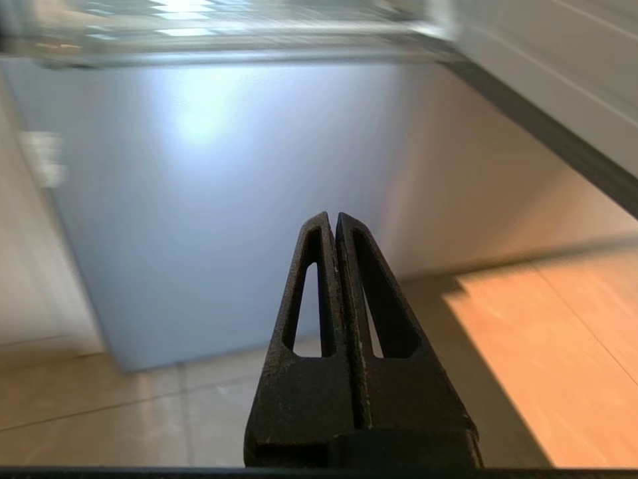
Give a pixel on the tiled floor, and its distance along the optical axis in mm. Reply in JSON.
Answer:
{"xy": [567, 360], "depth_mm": 1226}

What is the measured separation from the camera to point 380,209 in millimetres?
898

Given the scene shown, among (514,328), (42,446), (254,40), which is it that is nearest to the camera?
(254,40)

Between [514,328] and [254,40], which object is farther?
[514,328]

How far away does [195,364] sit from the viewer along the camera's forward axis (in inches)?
42.08

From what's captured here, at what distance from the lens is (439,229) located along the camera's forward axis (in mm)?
1129

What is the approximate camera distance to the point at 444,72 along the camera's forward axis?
0.720 m

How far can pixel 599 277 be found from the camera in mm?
1446

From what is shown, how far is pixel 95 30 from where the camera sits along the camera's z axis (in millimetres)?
560

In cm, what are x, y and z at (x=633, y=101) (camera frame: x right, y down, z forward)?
(27.6, -12.1, 39.4)

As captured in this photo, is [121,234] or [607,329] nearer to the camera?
[121,234]

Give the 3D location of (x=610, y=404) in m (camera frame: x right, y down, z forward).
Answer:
(0.749, 0.424, 1.151)

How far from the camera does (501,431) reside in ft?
3.487

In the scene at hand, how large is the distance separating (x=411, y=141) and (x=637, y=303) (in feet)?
3.522

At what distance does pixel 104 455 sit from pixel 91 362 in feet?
0.751

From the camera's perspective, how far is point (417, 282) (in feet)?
4.398

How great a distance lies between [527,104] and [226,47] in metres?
0.385

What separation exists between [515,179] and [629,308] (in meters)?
0.659
